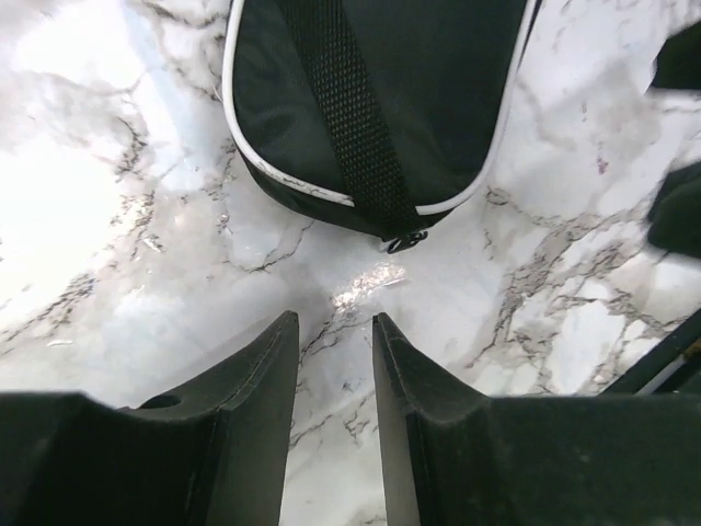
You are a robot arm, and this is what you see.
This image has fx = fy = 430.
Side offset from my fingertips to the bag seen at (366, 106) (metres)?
Right 0.011 m.
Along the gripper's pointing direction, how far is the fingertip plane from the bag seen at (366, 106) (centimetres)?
~4.6 cm.
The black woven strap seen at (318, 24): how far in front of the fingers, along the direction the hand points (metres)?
~0.063 m.
